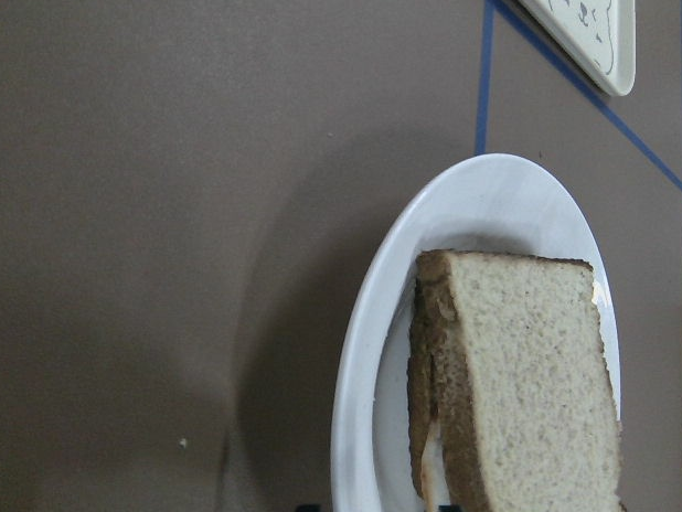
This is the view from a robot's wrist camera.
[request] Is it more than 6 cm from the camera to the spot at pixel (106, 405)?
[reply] yes
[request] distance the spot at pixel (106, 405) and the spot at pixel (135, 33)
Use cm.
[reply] 10.9 cm
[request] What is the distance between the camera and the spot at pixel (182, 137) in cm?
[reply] 16.3 cm
